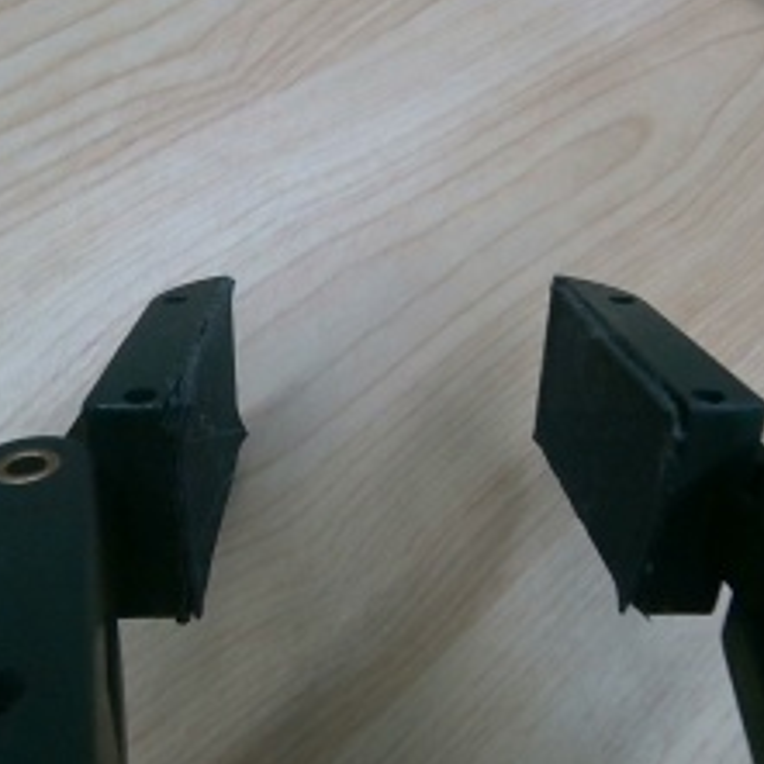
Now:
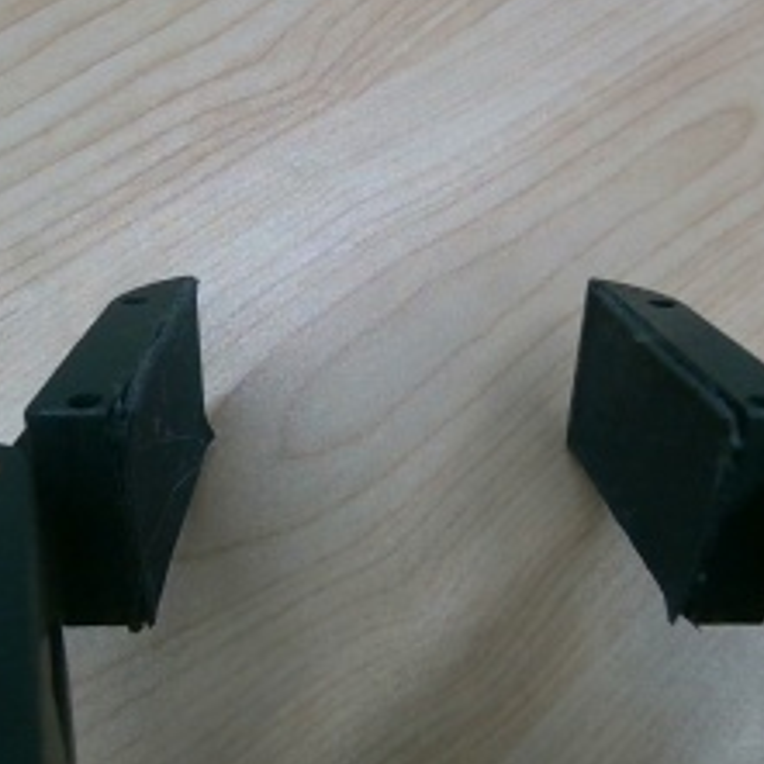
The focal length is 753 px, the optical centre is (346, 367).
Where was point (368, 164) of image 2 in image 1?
[291, 155]
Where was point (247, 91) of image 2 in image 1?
[177, 79]
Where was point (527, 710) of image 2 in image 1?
[416, 660]
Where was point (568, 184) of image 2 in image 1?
[478, 183]
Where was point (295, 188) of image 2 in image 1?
[221, 175]
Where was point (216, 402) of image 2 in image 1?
hidden
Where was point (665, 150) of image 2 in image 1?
[568, 154]
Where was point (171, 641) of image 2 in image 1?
hidden
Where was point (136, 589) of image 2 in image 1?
on the gripper
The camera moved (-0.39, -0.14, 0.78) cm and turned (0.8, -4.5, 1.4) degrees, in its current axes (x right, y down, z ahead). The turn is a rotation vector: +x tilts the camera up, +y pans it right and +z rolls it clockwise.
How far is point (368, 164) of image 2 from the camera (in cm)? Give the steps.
Match in image 1: (291, 155)
Lens distortion: small
With the camera's turn undone = (291, 155) rotated by (-0.8, 4.5, -1.4) degrees = (345, 168)
Disparity in x = 345 − 368 = -23 px
Pixels from centre = 345 − 346 = -1 px
Depth = (focal length × move right − pixels from centre × move ahead) / disparity = (753 × (-0.39) − (-1) × 0.78) / (-23) = (-293.67 − (-0.78)) / (-23) = -292.89 / (-23) = 12.7 cm
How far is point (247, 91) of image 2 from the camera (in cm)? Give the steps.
Match in image 1: (177, 79)
Lens distortion: small
With the camera's turn undone = (177, 79) rotated by (-0.8, 4.5, -1.4) degrees = (232, 99)
Disparity in x = 232 − 247 = -15 px
Pixels from centre = 232 − 346 = -114 px
Depth = (focal length × move right − pixels from centre × move ahead) / disparity = (753 × (-0.39) − (-114) × 0.78) / (-15) = (-293.67 − (-88.92)) / (-15) = -204.75 / (-15) = 13.7 cm
